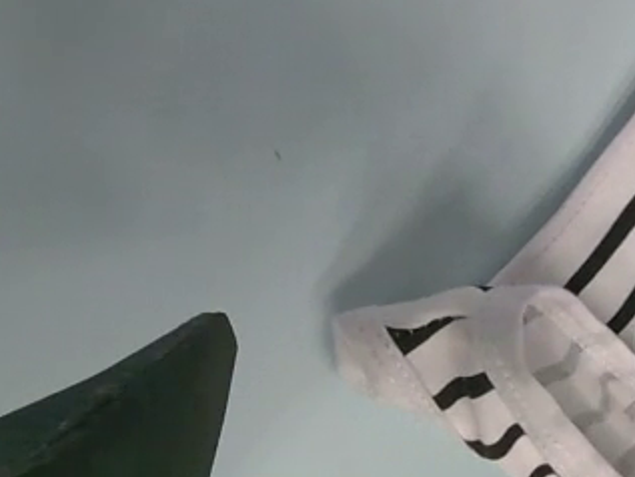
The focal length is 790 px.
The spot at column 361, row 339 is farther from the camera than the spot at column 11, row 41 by 0.028 m.
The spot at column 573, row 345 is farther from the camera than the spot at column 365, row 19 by 0.028 m.
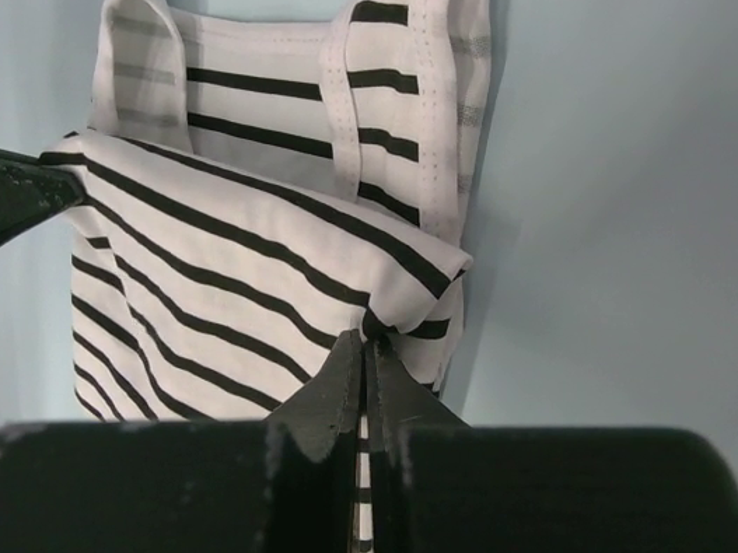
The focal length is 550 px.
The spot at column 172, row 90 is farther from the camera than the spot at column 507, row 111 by 0.084 m.
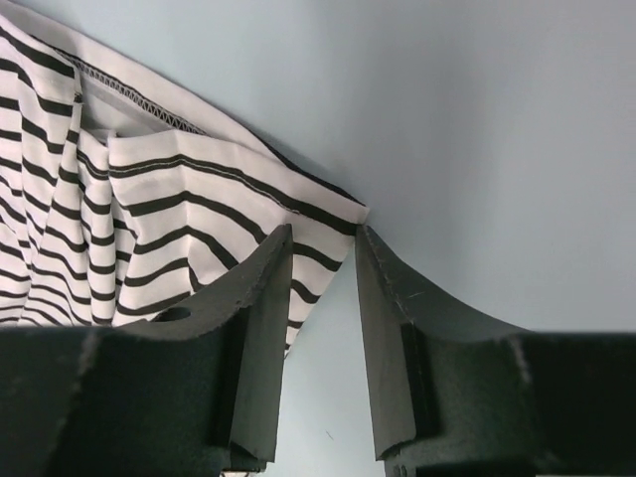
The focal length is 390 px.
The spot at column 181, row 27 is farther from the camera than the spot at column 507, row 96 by 0.045 m.
